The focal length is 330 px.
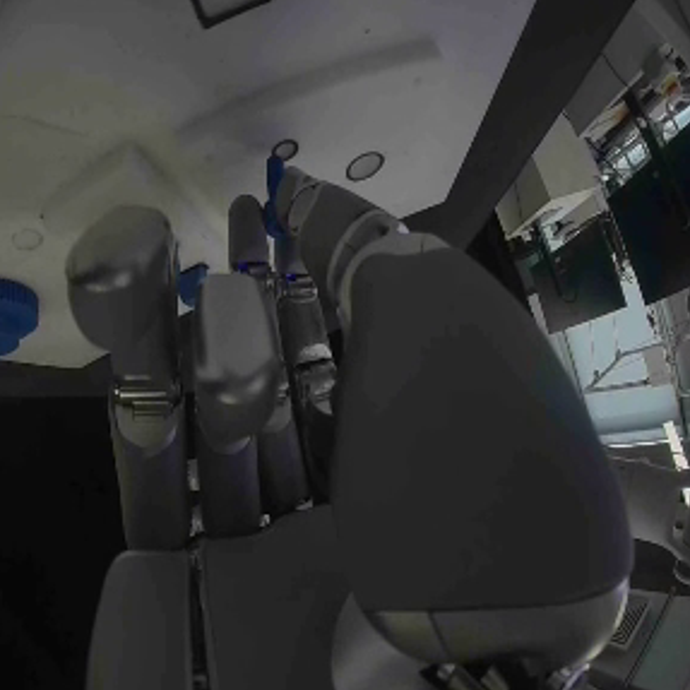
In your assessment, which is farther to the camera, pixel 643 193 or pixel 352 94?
pixel 643 193

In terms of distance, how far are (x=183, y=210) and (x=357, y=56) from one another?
0.096 m

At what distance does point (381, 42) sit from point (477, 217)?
11.24 inches

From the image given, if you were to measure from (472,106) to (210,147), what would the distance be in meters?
0.138

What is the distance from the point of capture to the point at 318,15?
81 mm

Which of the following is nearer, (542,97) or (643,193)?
(542,97)

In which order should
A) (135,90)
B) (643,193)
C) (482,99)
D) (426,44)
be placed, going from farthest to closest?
1. (643,193)
2. (482,99)
3. (426,44)
4. (135,90)

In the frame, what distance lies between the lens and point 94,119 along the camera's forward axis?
0.077 meters

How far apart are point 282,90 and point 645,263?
1.222m

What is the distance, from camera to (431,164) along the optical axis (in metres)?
0.194

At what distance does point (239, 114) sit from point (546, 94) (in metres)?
0.192

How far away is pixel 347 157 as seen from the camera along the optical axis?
15.0cm

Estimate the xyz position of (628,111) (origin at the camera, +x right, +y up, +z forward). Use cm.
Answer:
(91.1, 58.7, 67.5)

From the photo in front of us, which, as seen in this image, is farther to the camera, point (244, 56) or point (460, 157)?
point (460, 157)

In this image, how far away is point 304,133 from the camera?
0.124 m

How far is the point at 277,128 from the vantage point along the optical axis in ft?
0.380

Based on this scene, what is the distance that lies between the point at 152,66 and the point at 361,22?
0.069m

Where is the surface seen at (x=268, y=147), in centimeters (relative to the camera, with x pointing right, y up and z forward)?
(-3.3, 6.6, 12.4)

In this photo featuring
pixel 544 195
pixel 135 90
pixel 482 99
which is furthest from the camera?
pixel 544 195

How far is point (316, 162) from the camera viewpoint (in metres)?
0.145

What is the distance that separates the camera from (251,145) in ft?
0.389

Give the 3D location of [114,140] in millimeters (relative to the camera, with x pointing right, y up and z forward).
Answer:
(-83, 55, 88)

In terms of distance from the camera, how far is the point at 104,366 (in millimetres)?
290
